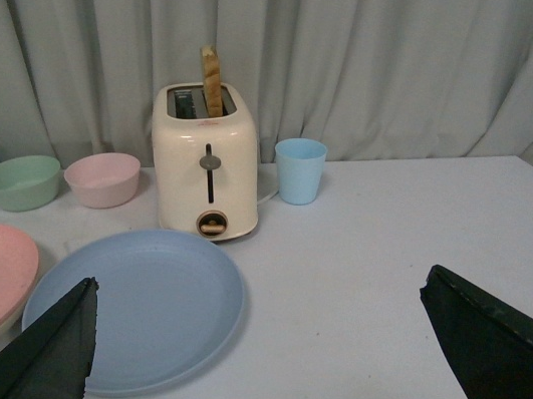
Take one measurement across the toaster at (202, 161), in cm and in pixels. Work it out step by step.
Real span ≈ 12.7 cm
Endpoints: (154, 161), (256, 161)
Span in the image = 256 - 154 = 102 px
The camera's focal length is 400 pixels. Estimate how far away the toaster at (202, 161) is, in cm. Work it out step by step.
Distance from the camera = focal length * real span / span in the image = 400 * 12.7 / 102 = 49.8 cm
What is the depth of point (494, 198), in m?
0.617
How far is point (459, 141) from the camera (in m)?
0.713
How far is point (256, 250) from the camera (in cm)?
52.7
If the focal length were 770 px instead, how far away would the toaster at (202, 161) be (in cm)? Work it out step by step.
Distance from the camera = focal length * real span / span in the image = 770 * 12.7 / 102 = 95.9 cm
